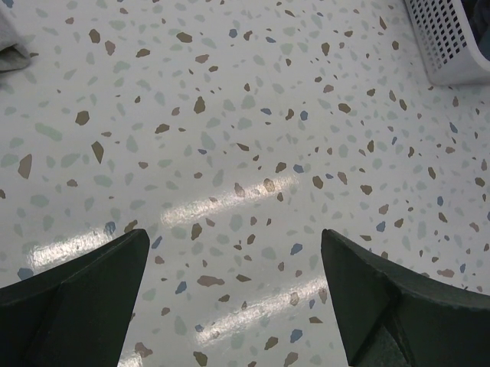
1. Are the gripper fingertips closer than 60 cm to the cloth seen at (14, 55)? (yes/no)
Yes.
